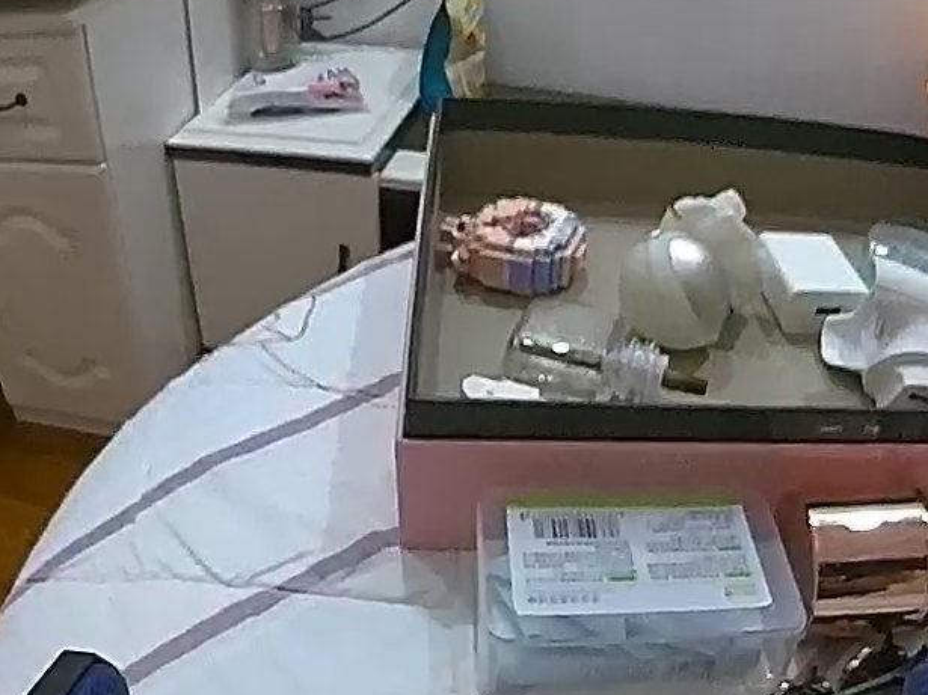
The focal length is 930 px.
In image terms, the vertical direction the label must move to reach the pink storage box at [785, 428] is up.
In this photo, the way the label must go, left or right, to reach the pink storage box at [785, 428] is right.
